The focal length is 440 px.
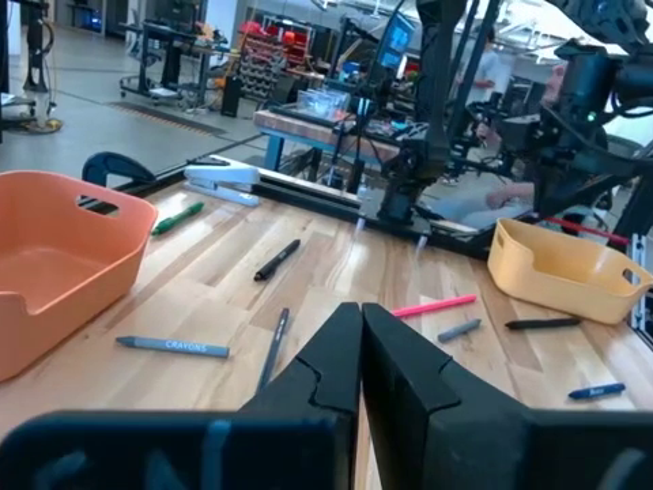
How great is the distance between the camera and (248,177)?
2.344 ft

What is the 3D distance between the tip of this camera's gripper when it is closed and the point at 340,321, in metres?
0.02

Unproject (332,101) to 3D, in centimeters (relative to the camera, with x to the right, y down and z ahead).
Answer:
(3.0, -71.9, 221.1)

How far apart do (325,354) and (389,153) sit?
1.70 metres

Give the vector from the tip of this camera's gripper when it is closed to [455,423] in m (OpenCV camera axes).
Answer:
(0.005, 0.002, -0.057)

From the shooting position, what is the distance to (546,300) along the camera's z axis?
23.84 inches

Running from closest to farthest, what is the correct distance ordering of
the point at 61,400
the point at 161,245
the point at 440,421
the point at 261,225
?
1. the point at 440,421
2. the point at 61,400
3. the point at 161,245
4. the point at 261,225

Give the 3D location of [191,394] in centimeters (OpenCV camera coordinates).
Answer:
(-9.8, 10.7, 31.6)

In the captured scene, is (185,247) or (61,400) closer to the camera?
(61,400)

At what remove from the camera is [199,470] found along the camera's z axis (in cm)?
3.4

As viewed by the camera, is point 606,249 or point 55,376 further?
point 606,249

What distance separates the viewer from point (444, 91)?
2.228ft

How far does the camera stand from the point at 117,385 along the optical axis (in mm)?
305

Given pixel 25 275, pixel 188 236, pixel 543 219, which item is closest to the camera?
pixel 25 275

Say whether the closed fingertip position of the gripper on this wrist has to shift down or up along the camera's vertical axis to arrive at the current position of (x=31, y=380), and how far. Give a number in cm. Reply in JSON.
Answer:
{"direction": "down", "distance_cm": 7.1}

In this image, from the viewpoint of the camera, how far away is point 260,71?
177.10 inches

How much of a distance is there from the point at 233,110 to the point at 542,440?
5197 millimetres

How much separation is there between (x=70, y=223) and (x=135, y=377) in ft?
0.64

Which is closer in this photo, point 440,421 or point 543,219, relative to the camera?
point 440,421

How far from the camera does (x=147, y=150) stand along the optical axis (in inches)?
142.40

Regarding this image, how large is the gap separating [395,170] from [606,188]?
32.1cm

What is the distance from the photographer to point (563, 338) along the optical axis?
1.789 feet

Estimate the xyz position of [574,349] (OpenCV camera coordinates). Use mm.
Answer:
(298, 125, 525)

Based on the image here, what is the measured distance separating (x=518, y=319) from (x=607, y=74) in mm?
338

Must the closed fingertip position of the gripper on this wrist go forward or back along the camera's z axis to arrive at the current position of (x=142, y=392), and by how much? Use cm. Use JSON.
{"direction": "forward", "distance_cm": 19.6}

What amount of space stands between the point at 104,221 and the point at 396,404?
1.369 feet

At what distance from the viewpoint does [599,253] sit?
26.72 inches
